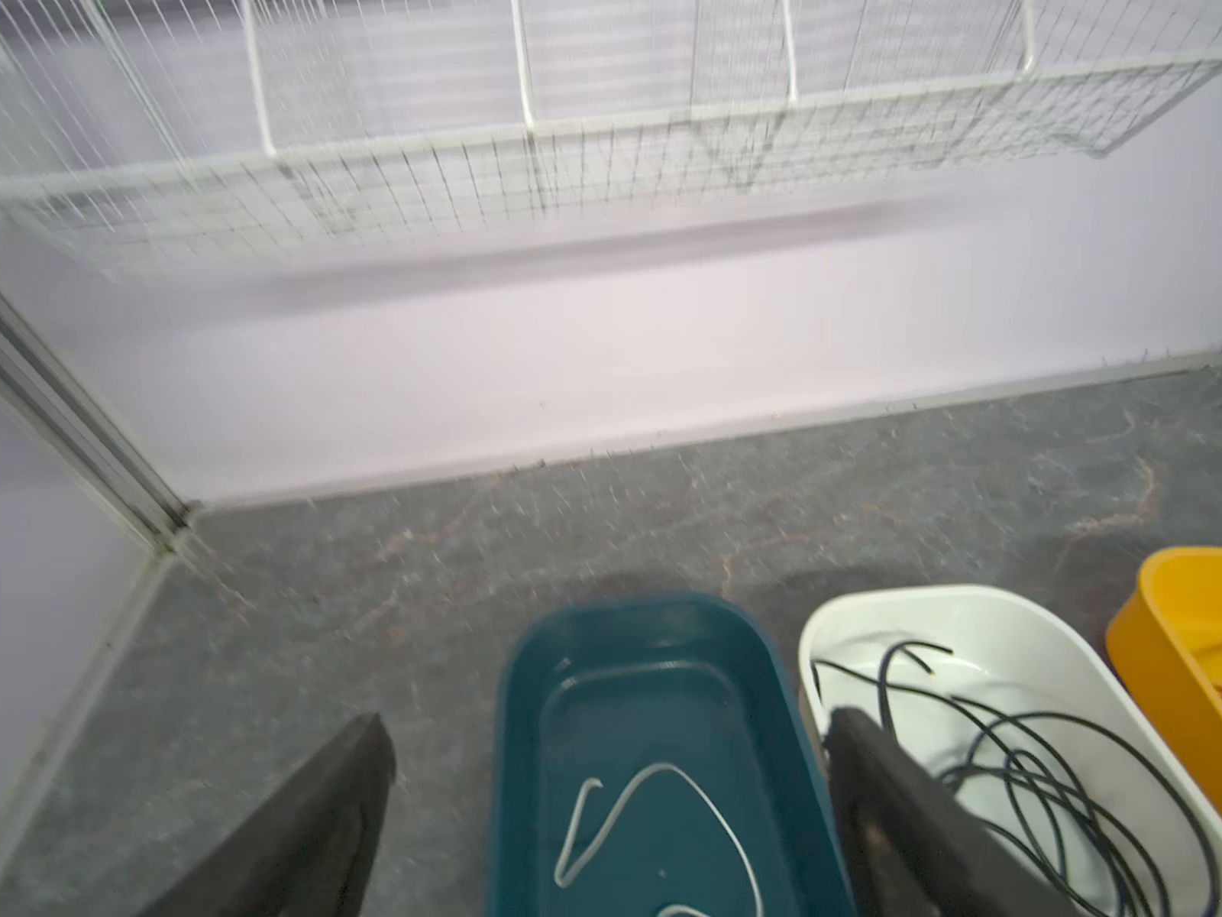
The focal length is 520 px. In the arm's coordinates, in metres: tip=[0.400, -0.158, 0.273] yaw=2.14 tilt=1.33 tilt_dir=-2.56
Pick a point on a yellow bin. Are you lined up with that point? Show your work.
Yellow bin: at (1176, 647)
Going straight down, the gripper lands: below the picture
Gap right in the picture ≈ 0.311 m
Gap up in the picture ≈ 0.108 m
Picture right, in the arm's axes = (cos(yaw), sin(yaw)) = (cos(2.14), sin(2.14)) = (-0.539, 0.842)
Picture up, in the arm's axes = (-sin(yaw), cos(yaw)) = (-0.842, -0.539)
Move = gap right × picture right + gap up × picture up = 0.311 × (-0.539, 0.842) + 0.108 × (-0.842, -0.539) = (-0.259, 0.204) m
New position = tip + move = (0.400, -0.158) + (-0.259, 0.204) = (0.141, 0.046) m
Length of the move = √((-0.259)² + 0.204²) = 0.330 m
Lined up (within 0.02 m)? 0.330 ≥ 0.02, so no
